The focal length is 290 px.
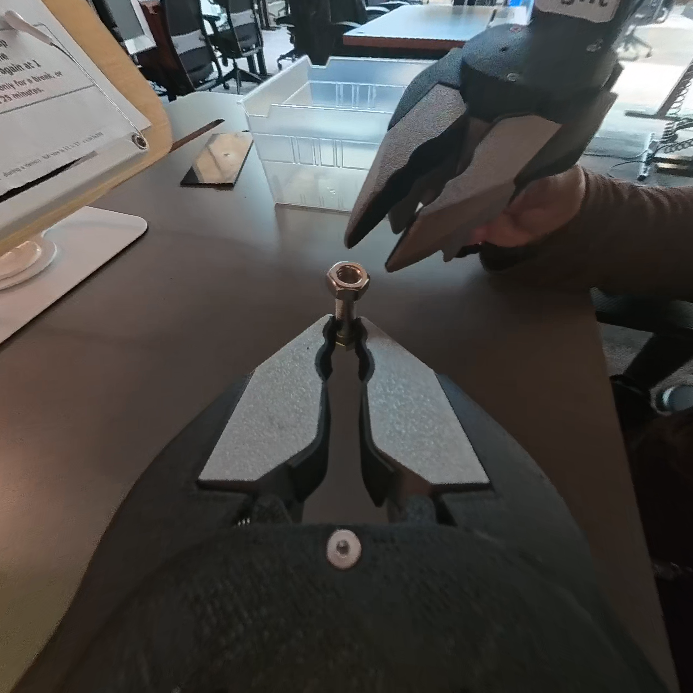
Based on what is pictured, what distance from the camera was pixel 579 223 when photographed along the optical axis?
0.226 m

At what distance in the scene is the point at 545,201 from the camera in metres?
0.198

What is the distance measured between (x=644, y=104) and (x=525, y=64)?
4371mm

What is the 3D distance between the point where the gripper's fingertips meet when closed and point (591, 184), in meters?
0.222

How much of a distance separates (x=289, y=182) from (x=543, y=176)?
0.915ft

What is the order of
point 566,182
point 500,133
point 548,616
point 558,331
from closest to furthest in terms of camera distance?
1. point 548,616
2. point 500,133
3. point 566,182
4. point 558,331

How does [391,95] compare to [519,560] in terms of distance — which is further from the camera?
[391,95]

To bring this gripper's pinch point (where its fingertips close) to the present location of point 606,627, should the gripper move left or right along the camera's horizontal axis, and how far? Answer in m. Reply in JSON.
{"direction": "right", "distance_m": 0.041}

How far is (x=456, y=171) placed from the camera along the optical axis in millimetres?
178

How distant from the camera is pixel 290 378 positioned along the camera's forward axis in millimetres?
94

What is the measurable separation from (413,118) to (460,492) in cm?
16.9

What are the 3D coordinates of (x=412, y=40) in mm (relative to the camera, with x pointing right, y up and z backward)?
(263, 1229, -1167)

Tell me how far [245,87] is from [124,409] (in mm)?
4493

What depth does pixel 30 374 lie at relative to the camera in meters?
0.217

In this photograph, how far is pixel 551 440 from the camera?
7.33 inches

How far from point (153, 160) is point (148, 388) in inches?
8.81

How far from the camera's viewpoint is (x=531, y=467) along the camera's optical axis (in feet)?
0.221

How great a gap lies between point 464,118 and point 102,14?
0.882 m

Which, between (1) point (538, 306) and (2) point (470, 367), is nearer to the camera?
(2) point (470, 367)

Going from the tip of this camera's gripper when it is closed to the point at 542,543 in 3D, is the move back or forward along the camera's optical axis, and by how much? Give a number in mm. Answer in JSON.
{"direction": "back", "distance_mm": 98}

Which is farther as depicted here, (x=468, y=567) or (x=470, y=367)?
(x=470, y=367)

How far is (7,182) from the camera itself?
19.0 cm

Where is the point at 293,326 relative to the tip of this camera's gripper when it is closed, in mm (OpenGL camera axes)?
(-44, 2, -93)

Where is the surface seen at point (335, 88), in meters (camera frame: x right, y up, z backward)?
(-0.015, 0.363, -0.409)

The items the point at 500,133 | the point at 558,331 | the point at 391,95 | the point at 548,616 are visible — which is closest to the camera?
the point at 548,616

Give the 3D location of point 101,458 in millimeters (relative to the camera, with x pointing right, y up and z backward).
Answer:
(-152, -70, -181)

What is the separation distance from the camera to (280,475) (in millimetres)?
66
